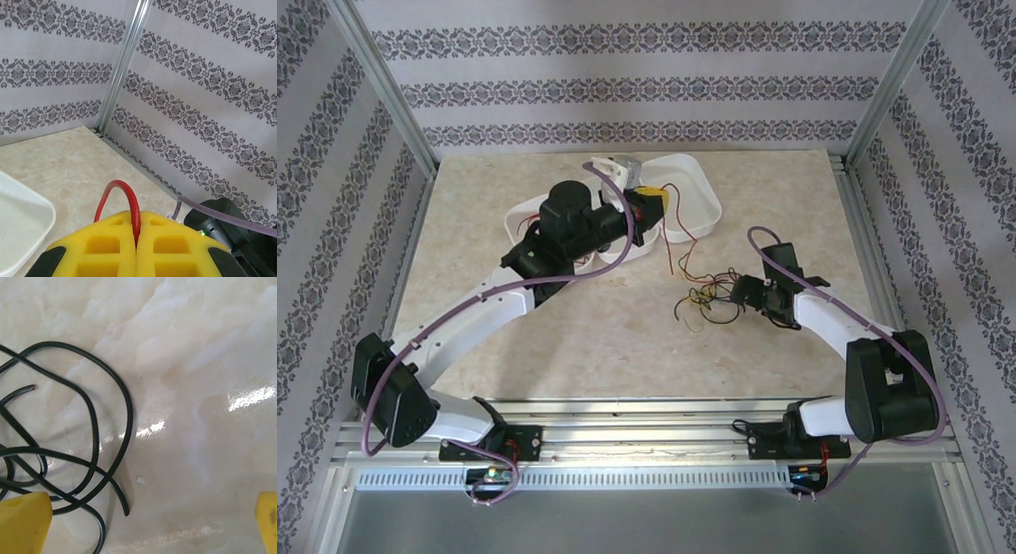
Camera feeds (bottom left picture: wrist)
What's the depth to point (13,471)?
=> 0.142 m.
For this image, determine the depth of point (158,505).
=> 0.121 m.
How far away from the viewer does point (181,515) sit?
=> 0.118 m.
Estimate the distance between the camera and point (136,294).
=> 0.118 m.
Measure point (77,391) to point (193,492), straight line.
=> 0.083 m.
How much distance separates the camera from point (256,348)?
=> 0.105 m.
